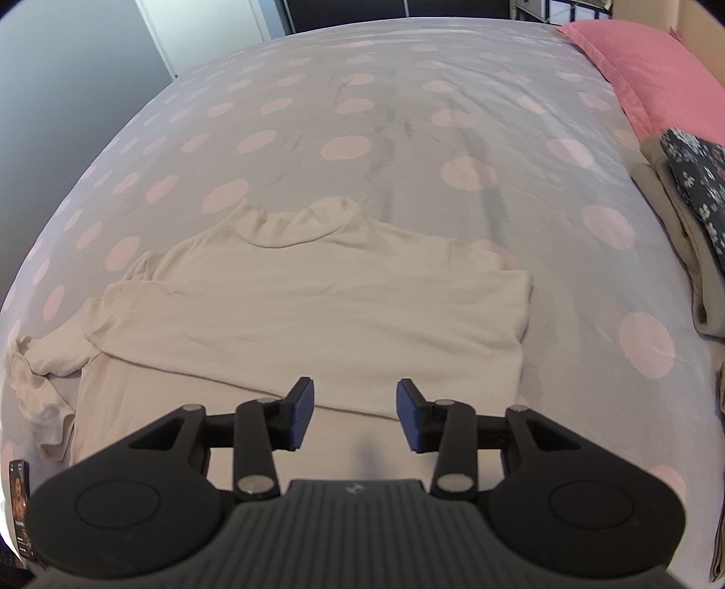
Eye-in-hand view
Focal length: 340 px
Operator: Distance of the polka-dot bedspread at [363, 99] from the lens, in cm? Leave out the unit.
Robot: 55.5
Operator: Check which of the point at [271, 350] and the point at [256, 47] is farther from the camera.
Robot: point at [256, 47]
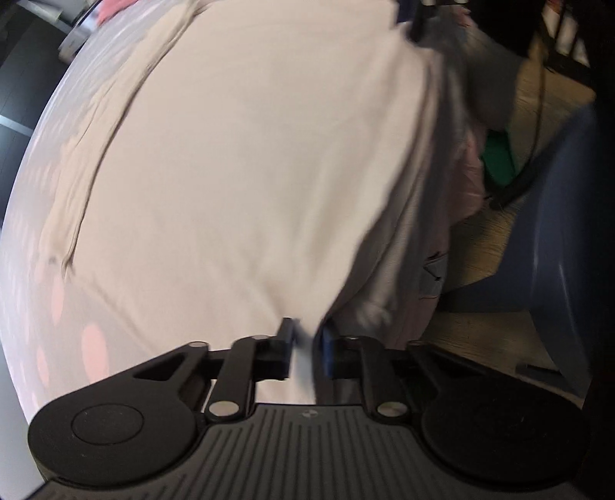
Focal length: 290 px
Operator: Distance of the point at [306, 357] from the lens, in cm? Leave out the unit.
Robot: 13.6
Operator: Check which of the garment at [250, 172] and the point at [263, 26] is farther from the camera.
Robot: point at [263, 26]
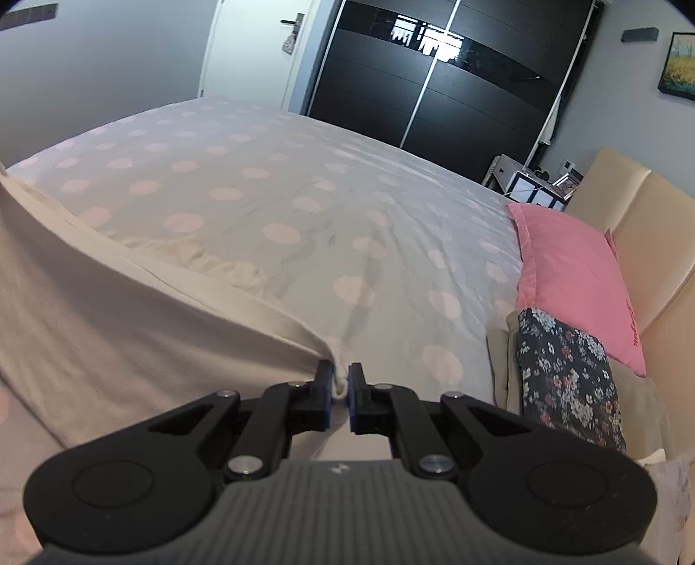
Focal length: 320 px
Operator: Distance of the wardrobe at [456, 86] from the lens, in cm? Leave out the unit.
Robot: 191.8
Operator: Check which of the point at [532, 344] and the point at [569, 95] is farther from the camera.
Robot: point at [569, 95]
